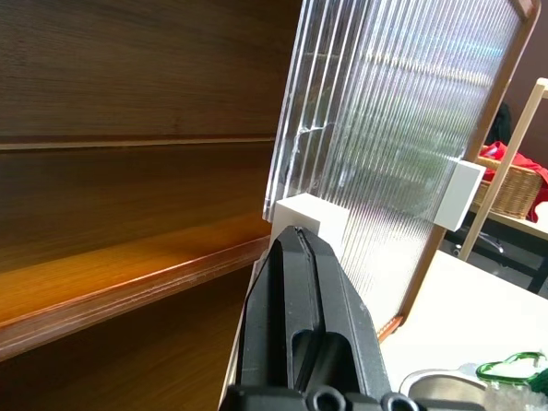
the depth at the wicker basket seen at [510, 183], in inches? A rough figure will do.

It's 44 in away.

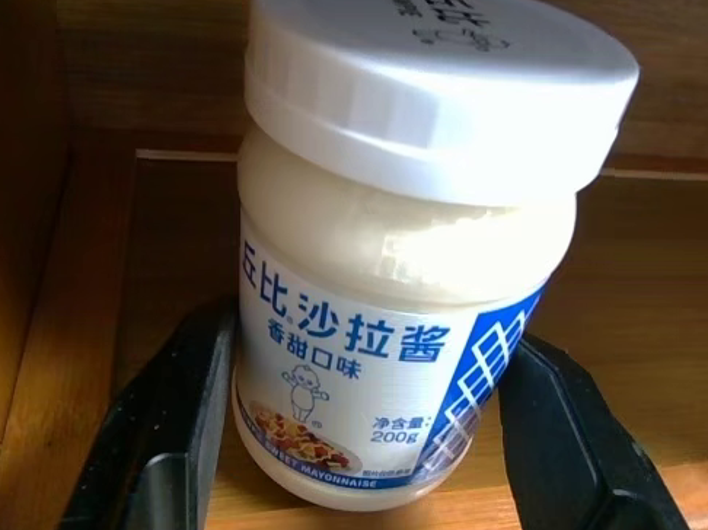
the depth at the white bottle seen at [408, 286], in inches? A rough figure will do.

It's 3 in away.

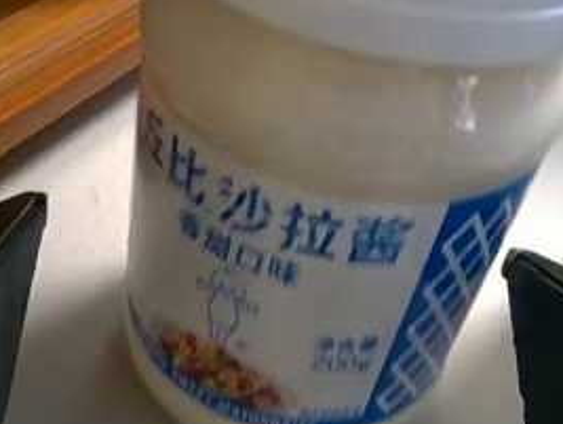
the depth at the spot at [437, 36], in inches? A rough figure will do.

It's 3 in away.

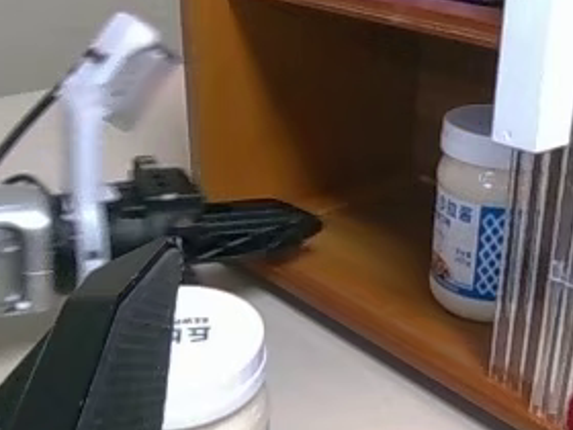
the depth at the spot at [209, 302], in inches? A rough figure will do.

It's 10 in away.

